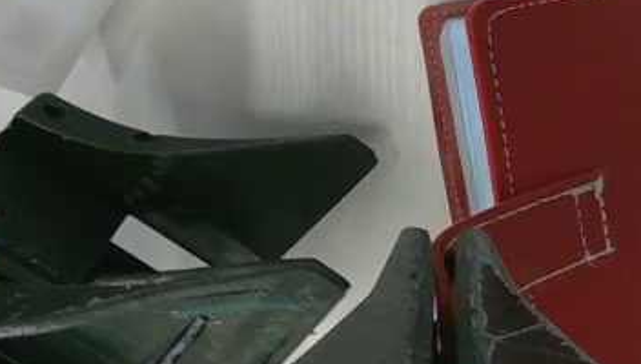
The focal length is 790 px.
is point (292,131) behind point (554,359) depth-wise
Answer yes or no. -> Yes.
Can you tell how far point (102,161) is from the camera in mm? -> Approximately 276 millimeters.
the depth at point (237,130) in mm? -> About 309 millimeters.
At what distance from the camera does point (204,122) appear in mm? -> Approximately 320 millimeters.
